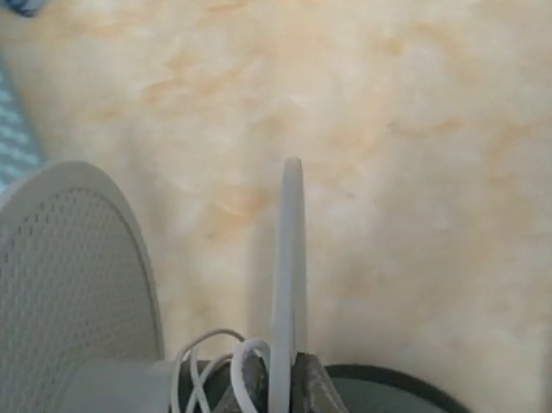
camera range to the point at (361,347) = 0.380 meters.
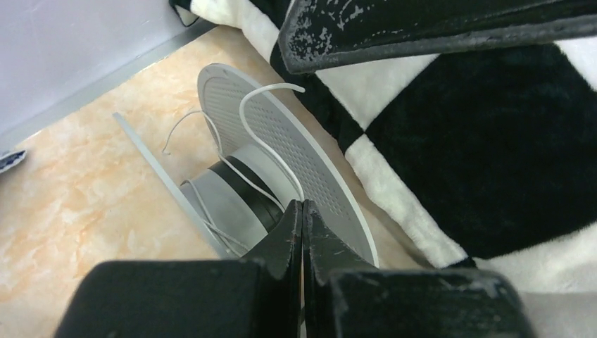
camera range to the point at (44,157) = 0.319 meters.
